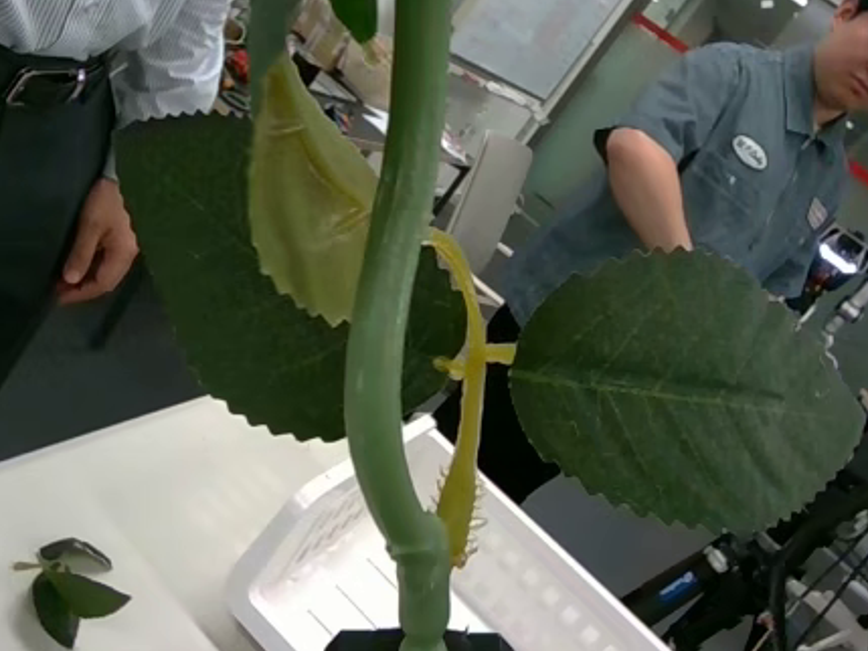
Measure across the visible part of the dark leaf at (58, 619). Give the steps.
True span ≈ 4.7 cm
Edge pixels: (33, 584), (74, 642)
Span in the image = √((74 - 33)² + (642 - 584)²) = 71 px
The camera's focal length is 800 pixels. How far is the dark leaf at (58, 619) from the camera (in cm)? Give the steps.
Distance = focal length × true span / span in the image = 800 × 4.7 / 71 = 53.0 cm
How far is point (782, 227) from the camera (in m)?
1.31
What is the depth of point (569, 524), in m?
2.87
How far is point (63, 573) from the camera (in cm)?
51.1
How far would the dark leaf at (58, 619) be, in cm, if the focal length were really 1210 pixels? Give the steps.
Distance = focal length × true span / span in the image = 1210 × 4.7 / 71 = 80.1 cm
